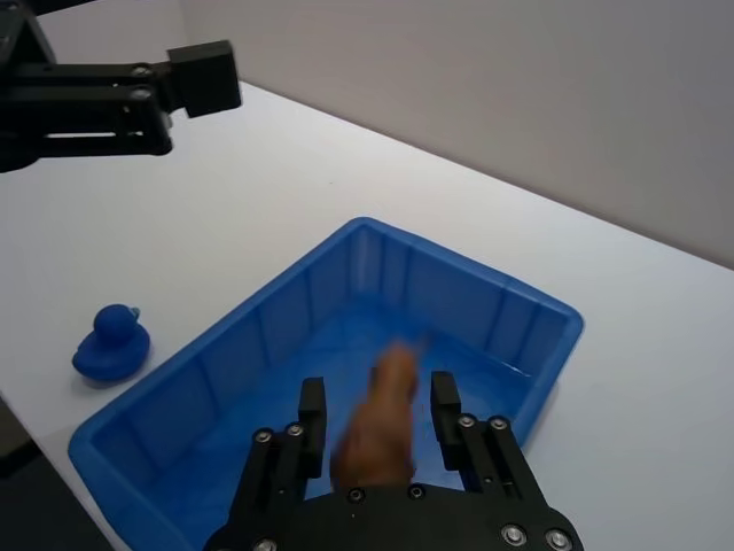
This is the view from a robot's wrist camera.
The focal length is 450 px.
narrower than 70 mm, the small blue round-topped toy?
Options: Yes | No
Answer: Yes
